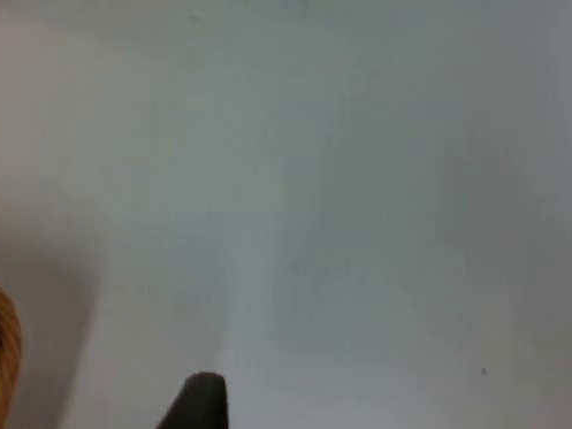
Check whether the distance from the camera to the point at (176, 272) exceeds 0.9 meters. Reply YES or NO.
NO.
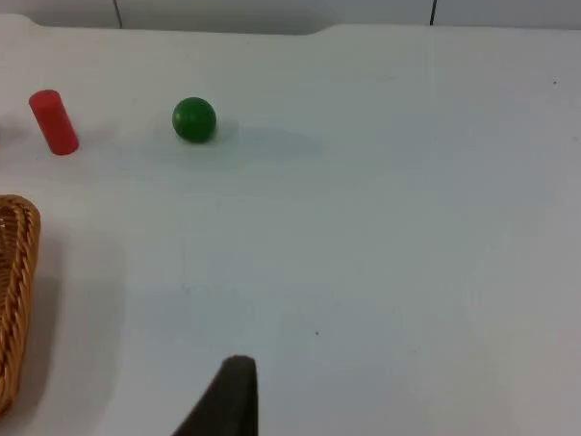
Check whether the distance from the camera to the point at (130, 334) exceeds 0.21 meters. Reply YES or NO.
YES.
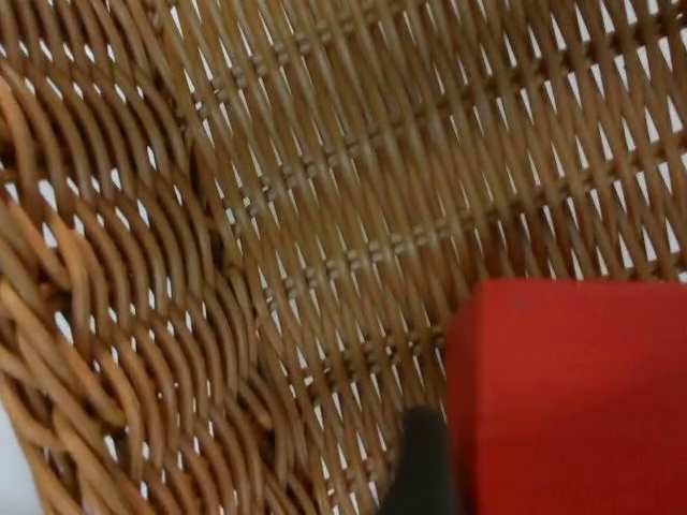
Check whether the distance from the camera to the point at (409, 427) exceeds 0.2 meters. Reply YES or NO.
NO.
